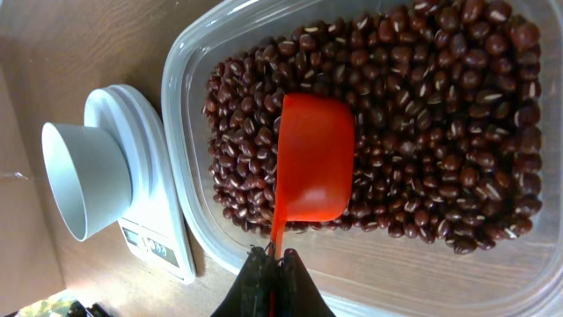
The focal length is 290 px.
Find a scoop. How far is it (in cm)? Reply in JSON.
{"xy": [315, 141], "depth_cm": 10.3}
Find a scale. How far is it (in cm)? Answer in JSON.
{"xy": [120, 113], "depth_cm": 27.1}
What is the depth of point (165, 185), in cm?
28.4
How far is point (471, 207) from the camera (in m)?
0.10
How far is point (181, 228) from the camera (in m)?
0.30
